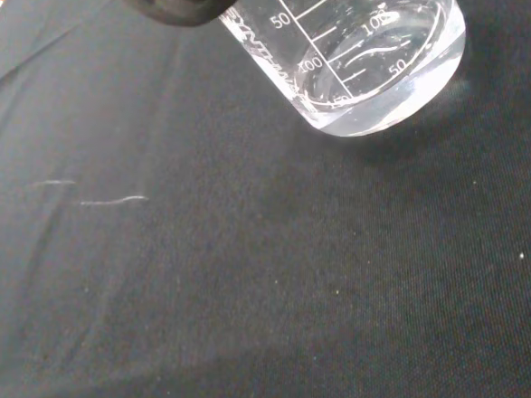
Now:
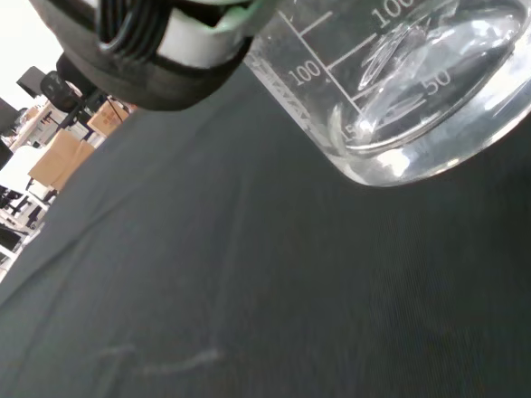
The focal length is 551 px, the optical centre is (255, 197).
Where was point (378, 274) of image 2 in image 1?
[269, 151]
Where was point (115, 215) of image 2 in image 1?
[57, 51]
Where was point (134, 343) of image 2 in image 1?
[73, 178]
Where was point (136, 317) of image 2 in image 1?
[75, 155]
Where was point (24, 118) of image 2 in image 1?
out of view
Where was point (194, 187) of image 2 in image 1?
[134, 38]
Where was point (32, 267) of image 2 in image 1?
out of view
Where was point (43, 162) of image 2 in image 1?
out of view
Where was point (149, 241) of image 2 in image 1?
[90, 86]
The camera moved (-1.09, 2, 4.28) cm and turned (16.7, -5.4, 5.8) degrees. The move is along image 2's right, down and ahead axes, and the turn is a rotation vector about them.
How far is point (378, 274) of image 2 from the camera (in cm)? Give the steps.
Same point in image 1: (269, 151)
Lens distortion: small
Corrected for the turn = (269, 151) rotated by (-16.7, 5.4, -5.8) degrees = (326, 310)
Shift in x = 326 - 378 = -52 px
Pixels from centre = 326 - 255 = 71 px
Depth = (focal length × move right - pixels from centre × move ahead) / shift = (551 × (-1.09) - 71 × 4.28) / (-52) = (-600.59 - 303.88) / (-52) = -904.47 / (-52) = 17.4 cm
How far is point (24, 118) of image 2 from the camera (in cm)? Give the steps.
Same point in image 1: out of view, so can't triangulate
Estimated depth ≈ 611.8 cm
